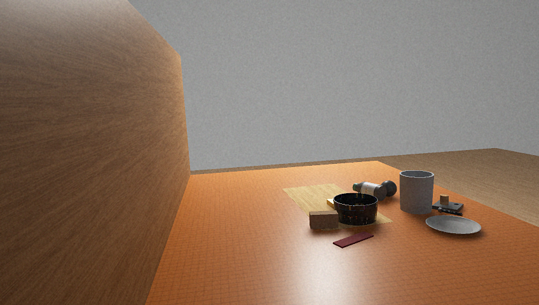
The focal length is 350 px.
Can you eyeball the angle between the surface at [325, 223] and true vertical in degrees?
0
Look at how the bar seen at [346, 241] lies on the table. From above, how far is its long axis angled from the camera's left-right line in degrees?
33
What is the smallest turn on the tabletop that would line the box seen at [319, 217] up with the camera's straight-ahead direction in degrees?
89
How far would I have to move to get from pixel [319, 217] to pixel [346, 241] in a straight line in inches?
4.4
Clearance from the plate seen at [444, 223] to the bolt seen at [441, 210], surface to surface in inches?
1.1
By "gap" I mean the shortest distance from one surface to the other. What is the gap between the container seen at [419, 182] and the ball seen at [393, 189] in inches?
2.9
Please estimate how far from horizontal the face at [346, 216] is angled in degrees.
85
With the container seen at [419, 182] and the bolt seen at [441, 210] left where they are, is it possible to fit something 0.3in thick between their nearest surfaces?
yes
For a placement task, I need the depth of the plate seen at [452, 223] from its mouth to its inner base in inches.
0.3
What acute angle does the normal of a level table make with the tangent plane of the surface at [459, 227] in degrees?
90
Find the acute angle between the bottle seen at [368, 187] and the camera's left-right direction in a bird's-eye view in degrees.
54
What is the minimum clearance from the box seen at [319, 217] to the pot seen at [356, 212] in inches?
0.5
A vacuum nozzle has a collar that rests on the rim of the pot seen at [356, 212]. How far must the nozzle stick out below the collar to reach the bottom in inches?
2.2
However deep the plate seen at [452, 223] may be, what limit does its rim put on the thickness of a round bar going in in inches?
4.9
